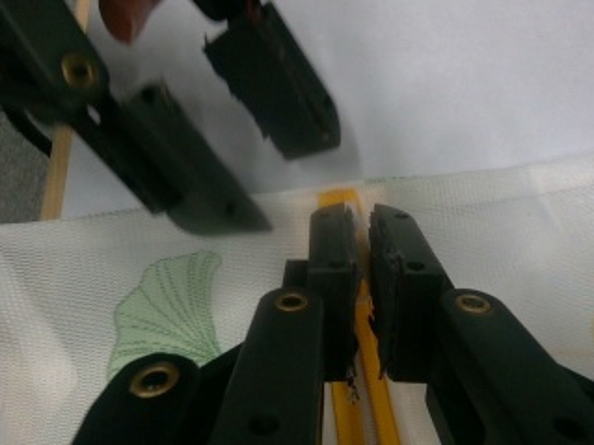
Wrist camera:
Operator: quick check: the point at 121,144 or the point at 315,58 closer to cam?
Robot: The point at 121,144
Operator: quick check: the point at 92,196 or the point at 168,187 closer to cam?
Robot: The point at 168,187
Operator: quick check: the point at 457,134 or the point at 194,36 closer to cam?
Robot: The point at 457,134
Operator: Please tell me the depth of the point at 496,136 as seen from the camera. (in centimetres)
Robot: 14.6 centimetres
